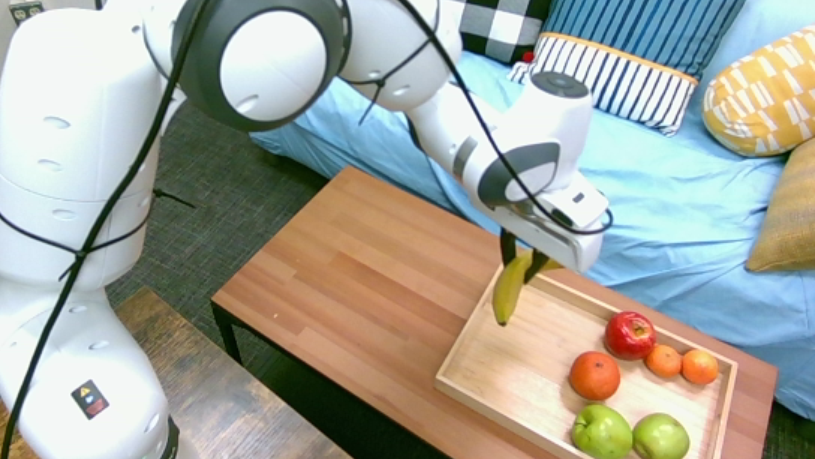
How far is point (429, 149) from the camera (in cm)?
76.3
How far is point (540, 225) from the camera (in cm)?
83.4
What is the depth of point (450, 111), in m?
0.739
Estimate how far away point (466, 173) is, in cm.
71.0
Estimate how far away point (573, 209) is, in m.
0.766
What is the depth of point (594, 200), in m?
0.776
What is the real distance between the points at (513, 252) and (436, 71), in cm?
49.3
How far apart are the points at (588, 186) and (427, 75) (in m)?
0.386
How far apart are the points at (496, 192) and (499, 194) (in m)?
0.004
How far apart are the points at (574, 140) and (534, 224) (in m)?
0.163
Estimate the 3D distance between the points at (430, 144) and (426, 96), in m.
0.236
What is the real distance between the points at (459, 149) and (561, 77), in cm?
14.8
